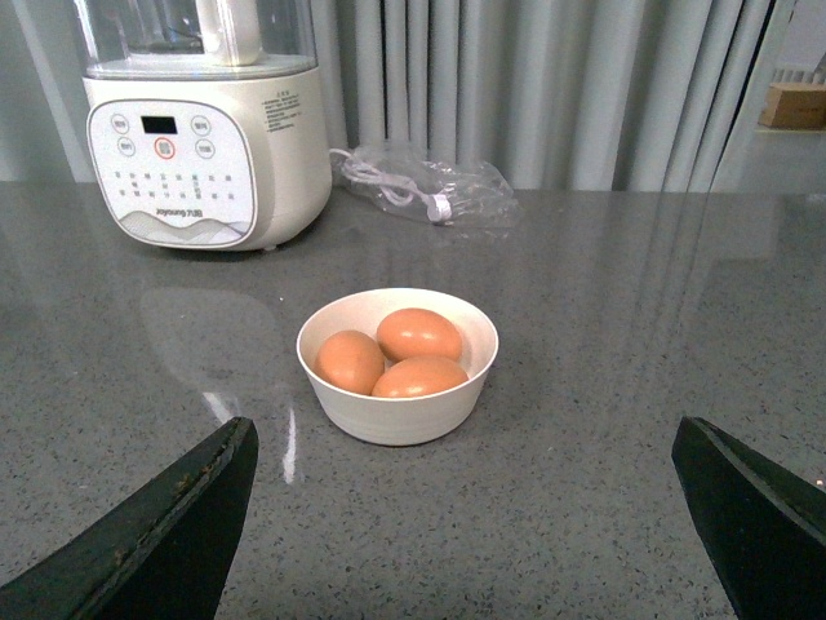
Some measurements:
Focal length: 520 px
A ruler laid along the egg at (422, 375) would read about 5.0cm.
